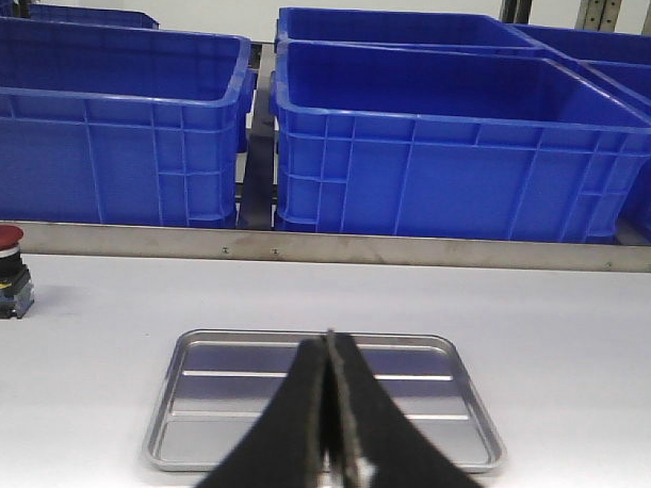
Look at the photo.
The camera sees pixel <532, 70> at a depth of 83 cm.
Pixel <573, 338> sits 51 cm from the camera.
The actual distance between pixel <364, 434> and pixel <199, 448> is close to 30 cm.
The camera's distance to pixel <622, 168> comes out to 58 cm.
Measured point to point, pixel <281, 29> and pixel <532, 70> are 41 cm apart.
From the viewpoint of this photo, pixel <364, 434> is 8 cm away.
From the look of it, pixel <94, 43> is 76 cm from the camera.
